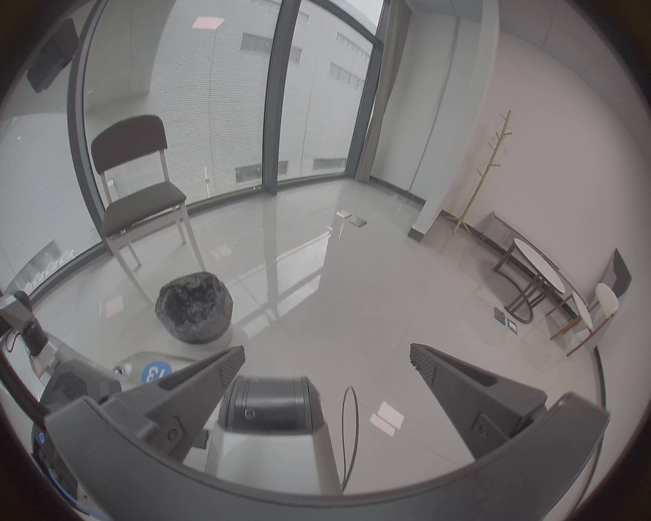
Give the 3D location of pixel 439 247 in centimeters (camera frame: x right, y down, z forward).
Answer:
(112.4, -13.3, 153.8)

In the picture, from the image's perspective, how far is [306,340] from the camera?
711 mm

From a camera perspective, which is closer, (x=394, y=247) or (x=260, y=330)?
(x=260, y=330)

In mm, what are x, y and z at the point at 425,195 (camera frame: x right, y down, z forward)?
(1489, -970, 2305)

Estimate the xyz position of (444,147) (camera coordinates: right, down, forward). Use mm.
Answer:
(1592, -1514, 1810)

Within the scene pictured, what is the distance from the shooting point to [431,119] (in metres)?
1.723

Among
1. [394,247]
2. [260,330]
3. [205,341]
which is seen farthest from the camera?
[394,247]

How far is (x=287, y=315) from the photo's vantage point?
30.88 inches

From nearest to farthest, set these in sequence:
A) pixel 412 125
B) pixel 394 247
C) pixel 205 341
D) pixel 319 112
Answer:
pixel 205 341 → pixel 394 247 → pixel 319 112 → pixel 412 125

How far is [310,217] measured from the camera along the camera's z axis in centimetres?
146.3

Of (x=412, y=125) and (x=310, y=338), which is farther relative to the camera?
(x=412, y=125)

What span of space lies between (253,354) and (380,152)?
2.936 metres

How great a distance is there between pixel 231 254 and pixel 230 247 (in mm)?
69

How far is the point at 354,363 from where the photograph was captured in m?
0.664

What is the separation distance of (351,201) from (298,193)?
22.94 inches

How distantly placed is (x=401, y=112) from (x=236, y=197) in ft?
8.058

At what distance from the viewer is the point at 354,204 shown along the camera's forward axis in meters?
1.849

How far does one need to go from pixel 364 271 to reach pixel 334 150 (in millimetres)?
1880

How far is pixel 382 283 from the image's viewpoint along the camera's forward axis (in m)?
1.046

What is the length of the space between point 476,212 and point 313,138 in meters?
2.316

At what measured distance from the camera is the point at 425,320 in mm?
881

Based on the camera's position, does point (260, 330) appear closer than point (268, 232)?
Yes

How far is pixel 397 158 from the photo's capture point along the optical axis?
7.534 feet
